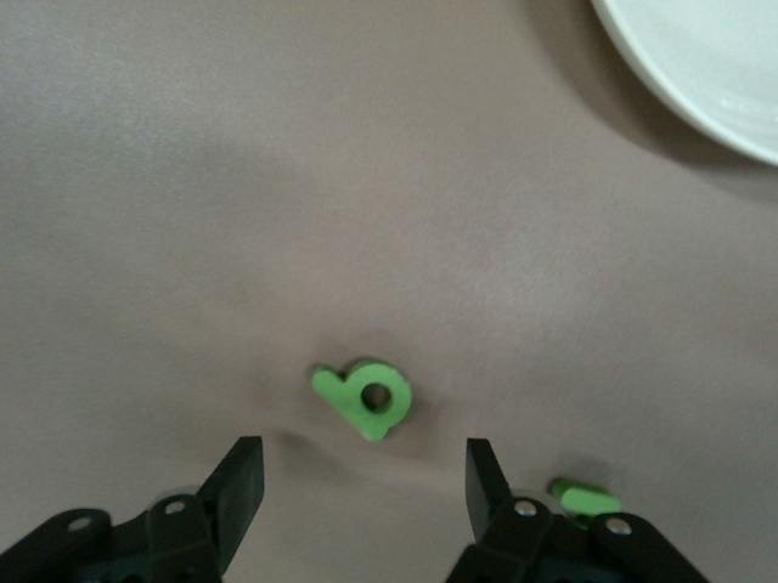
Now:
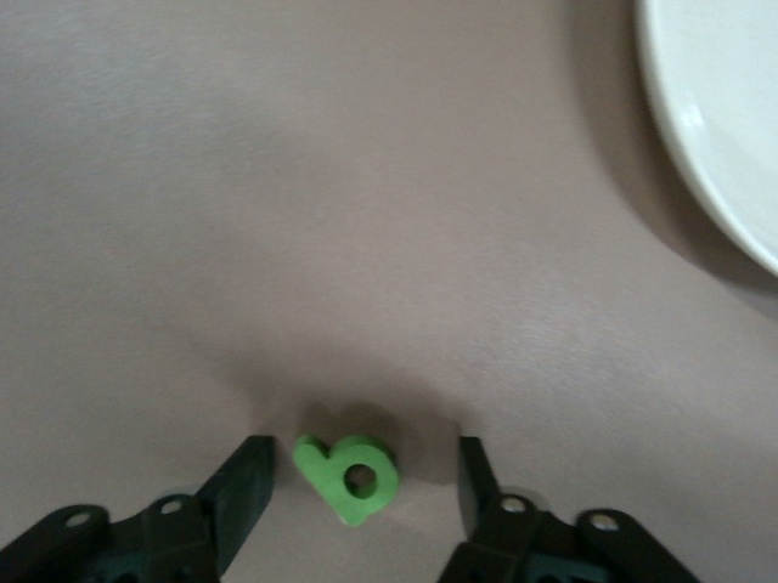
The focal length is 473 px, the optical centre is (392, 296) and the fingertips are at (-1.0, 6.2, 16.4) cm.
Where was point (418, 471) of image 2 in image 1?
[428, 391]
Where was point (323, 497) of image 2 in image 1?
[345, 417]
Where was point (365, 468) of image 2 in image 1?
[379, 385]
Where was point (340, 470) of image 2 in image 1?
[357, 391]
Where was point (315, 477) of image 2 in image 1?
[335, 400]
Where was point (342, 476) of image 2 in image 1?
[359, 396]
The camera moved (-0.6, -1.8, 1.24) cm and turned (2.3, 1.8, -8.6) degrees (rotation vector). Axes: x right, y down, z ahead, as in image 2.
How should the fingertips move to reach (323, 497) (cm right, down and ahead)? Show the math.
In image 1: (345, 417)
Lens distortion: small
With the camera's turn undone = (345, 417) rotated by (-2.3, -1.8, 8.6) degrees = (310, 428)
Shift in y = 428 - 497 = -69 px
Pixels from centre = 428 - 296 = 132 px
Depth = (focal length * move down - pixels from centre * move ahead) / shift = (473 * (-1.8) - 132 * 1.24) / (-69) = (-851.4 - 163.68) / (-69) = -1015.08 / (-69) = 14.7 cm
Right of the camera = (x - centre x) * depth / focal length = (323 - 392) * 14.7 / 473 = -2.1 cm
Down from the camera = (y - centre y) * depth / focal length = (497 - 296) * 14.7 / 473 = 6.2 cm
Offset = (right, down, depth) - fingertips = (-2.1, 6.2, 14.7) - (-1.0, 6.2, 16.4) = (-1.1, 0.0, -1.7) cm
Would the fingertips close on that exact spot? yes
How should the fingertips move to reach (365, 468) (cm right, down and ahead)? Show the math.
In image 1: (379, 385)
Lens distortion: small
With the camera's turn undone = (379, 385) rotated by (-2.3, -1.8, 8.6) degrees = (349, 401)
Shift in y = 401 - 468 = -67 px
Pixels from centre = 401 - 296 = 105 px
Depth = (focal length * move down - pixels from centre * move ahead) / shift = (473 * (-1.8) - 105 * 1.24) / (-67) = (-851.4 - 130.2) / (-67) = -981.6 / (-67) = 14.7 cm
Right of the camera = (x - centre x) * depth / focal length = (365 - 392) * 14.7 / 473 = -0.8 cm
Down from the camera = (y - centre y) * depth / focal length = (468 - 296) * 14.7 / 473 = 5.3 cm
Offset = (right, down, depth) - fingertips = (-0.8, 5.3, 14.7) - (-1.0, 6.2, 16.4) = (0.2, -0.9, -1.7) cm
Would the fingertips close on that exact spot? maybe
